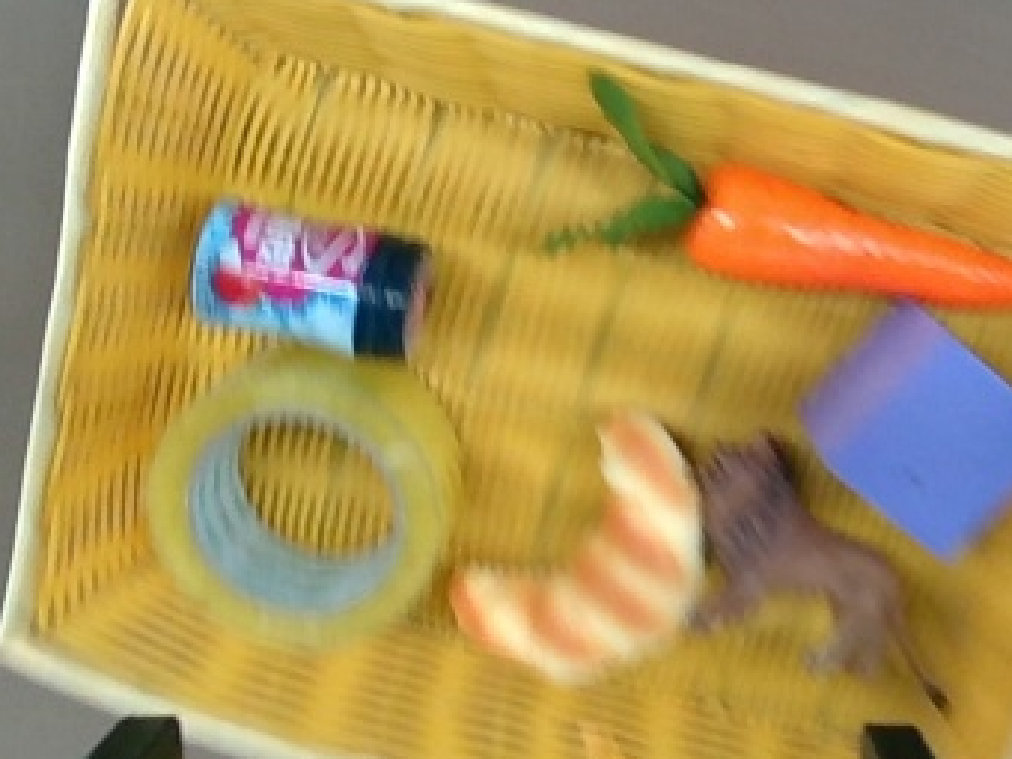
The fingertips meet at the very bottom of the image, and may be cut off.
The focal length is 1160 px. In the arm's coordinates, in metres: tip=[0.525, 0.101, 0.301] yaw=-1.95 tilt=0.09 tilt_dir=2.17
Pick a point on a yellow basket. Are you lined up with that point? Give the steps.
Yellow basket: pixel (319, 90)
Spot straight below the gripper: (611, 339)
Offset right in the image ≈ -0.110 m
Offset up in the image ≈ 0.098 m
Image right, in the arm's axes = (cos(yaw), sin(yaw)) = (cos(-1.95), sin(-1.95)) = (-0.370, -0.929)
Image up, in the arm's axes = (-sin(yaw), cos(yaw)) = (0.929, -0.370)
Move = offset right * image right + offset up * image up = -0.110 * (-0.370, -0.929) + 0.098 * (0.929, -0.370) = (0.132, 0.066) m
Target = tip + move = (0.525, 0.101) + (0.132, 0.066) = (0.657, 0.167) m
Distance to move = sqrt(0.132^2 + 0.066^2) = 0.148 m
Lined up (within 0.02 m)? 0.148 >= 0.02, so no
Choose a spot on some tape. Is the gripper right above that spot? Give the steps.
Tape: pixel (287, 593)
Spot straight below the gripper: (611, 339)
Offset right in the image ≈ -0.128 m
Offset up in the image ≈ -0.096 m
Image right, in the arm's axes = (cos(yaw), sin(yaw)) = (cos(-1.95), sin(-1.95)) = (-0.370, -0.929)
Image up, in the arm's axes = (-sin(yaw), cos(yaw)) = (0.929, -0.370)
Move = offset right * image right + offset up * image up = -0.128 * (-0.370, -0.929) + (-0.096) * (0.929, -0.370) = (-0.042, 0.154) m
Target = tip + move = (0.525, 0.101) + (-0.042, 0.154) = (0.483, 0.255) m
Distance to move = sqrt((-0.042)^2 + 0.154^2) = 0.160 m
Lined up (within 0.02 m)? 0.160 >= 0.02, so no
